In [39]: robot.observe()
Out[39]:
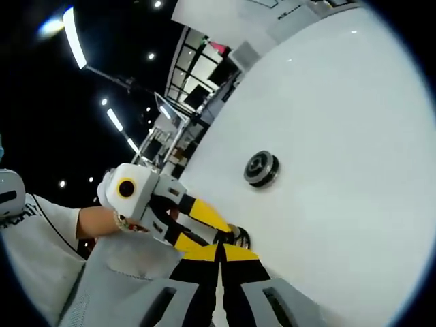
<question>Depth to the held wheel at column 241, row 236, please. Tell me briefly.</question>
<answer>4.9 inches or so.</answer>
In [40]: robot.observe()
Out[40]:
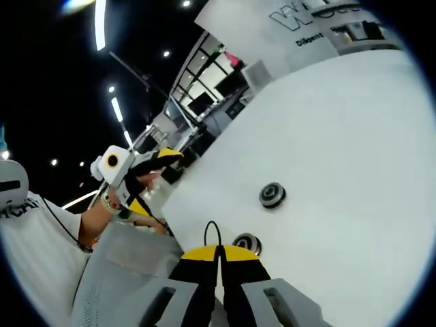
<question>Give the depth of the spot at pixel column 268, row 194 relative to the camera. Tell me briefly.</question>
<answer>Roughly 8.3 inches.</answer>
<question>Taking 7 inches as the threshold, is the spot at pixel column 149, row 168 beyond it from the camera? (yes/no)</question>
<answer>Yes.</answer>
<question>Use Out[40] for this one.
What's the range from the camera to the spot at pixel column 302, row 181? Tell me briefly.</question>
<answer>It's about 8.0 inches away.</answer>
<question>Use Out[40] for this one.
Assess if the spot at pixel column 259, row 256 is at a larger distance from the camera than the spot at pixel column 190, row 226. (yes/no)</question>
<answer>No.</answer>
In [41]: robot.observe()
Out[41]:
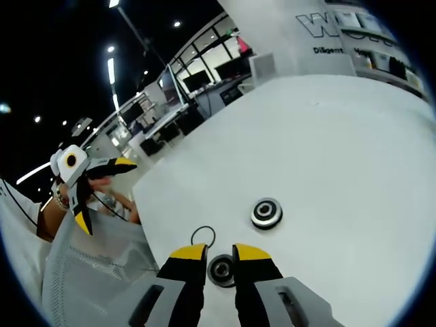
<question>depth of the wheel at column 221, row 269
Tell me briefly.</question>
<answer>About 5.5 inches.</answer>
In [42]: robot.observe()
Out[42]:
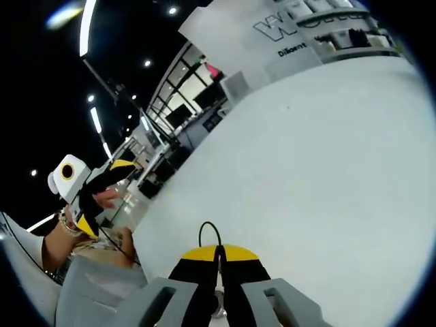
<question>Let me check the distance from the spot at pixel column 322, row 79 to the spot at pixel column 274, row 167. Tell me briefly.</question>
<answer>That's roughly 19.2 inches.</answer>
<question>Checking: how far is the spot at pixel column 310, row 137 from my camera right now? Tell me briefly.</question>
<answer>Approximately 9.1 inches.</answer>
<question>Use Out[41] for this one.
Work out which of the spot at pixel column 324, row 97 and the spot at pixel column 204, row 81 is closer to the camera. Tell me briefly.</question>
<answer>The spot at pixel column 324, row 97, it seems.</answer>
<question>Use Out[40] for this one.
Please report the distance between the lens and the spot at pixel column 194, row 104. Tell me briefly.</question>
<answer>It's about 98.7 inches away.</answer>
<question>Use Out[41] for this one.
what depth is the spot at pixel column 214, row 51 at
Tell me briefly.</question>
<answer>Approximately 101.7 inches.</answer>
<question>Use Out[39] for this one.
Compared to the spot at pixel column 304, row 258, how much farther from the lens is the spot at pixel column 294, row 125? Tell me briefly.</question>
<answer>Roughly 3.4 inches farther from the camera.</answer>
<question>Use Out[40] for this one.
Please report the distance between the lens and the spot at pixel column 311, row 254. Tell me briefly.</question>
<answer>Around 4.7 inches.</answer>
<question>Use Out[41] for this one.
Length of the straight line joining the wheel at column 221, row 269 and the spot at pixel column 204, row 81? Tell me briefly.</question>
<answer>~113.3 inches</answer>
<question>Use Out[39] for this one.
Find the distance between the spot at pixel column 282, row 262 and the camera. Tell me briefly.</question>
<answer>Its depth is about 3.5 inches.</answer>
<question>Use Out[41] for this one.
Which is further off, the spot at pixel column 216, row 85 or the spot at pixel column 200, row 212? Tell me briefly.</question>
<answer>The spot at pixel column 216, row 85, by depth.</answer>
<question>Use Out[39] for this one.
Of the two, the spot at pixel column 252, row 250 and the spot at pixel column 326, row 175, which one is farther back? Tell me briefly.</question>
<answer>The spot at pixel column 252, row 250 is more distant.</answer>
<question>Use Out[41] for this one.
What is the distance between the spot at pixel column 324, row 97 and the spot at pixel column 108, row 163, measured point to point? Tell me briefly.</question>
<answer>Approximately 26.0 inches.</answer>
